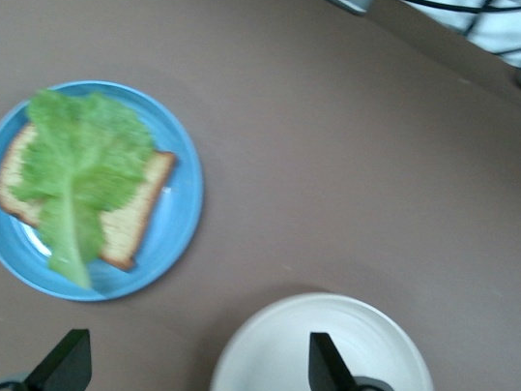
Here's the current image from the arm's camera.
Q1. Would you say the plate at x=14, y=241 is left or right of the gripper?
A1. left

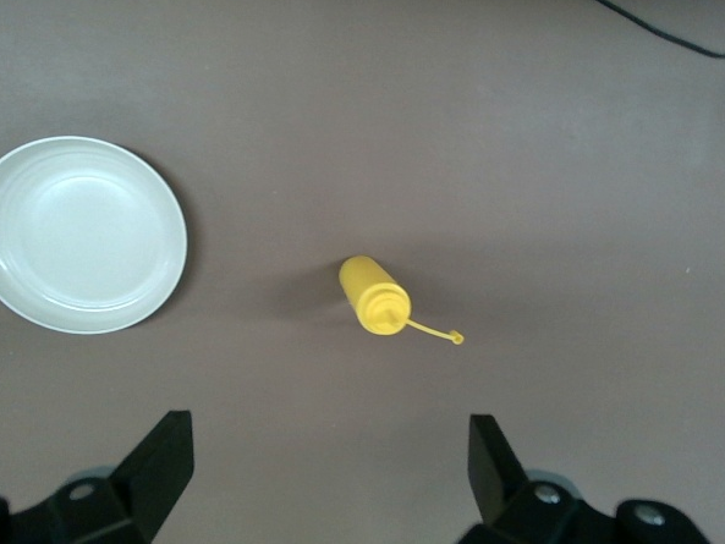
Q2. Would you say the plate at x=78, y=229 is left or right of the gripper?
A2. left

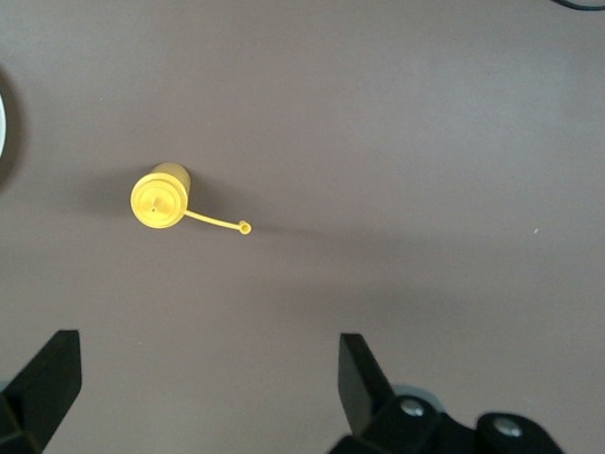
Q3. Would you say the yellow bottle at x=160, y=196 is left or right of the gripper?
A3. left

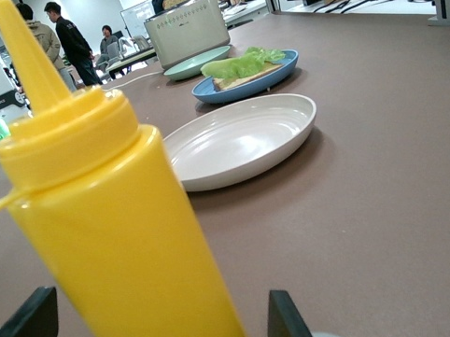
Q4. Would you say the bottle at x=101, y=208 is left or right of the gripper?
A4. left

